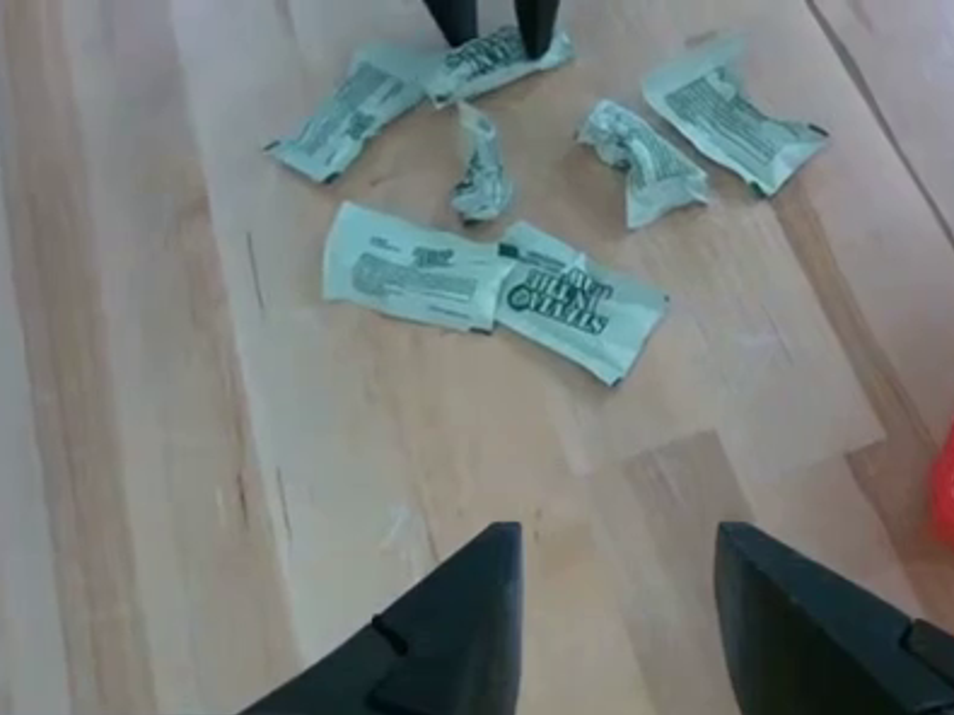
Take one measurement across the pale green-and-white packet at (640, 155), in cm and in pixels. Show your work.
True span ≈ 4.1 cm
Opposite edges: (609, 102), (672, 208)
Span in pixels = √((672 − 609)² + (208 − 102)²) = 123 px
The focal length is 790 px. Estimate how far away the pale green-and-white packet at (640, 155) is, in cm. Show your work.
Distance from the camera = focal length × true span ÷ span in pixels = 790 × 4.1 ÷ 123 = 26.3 cm
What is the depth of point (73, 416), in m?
0.257
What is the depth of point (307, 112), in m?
0.284
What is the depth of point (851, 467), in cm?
21.8
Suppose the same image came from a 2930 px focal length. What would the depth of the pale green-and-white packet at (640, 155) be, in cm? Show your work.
Distance from the camera = focal length × true span ÷ span in pixels = 2930 × 4.1 ÷ 123 = 97.7 cm
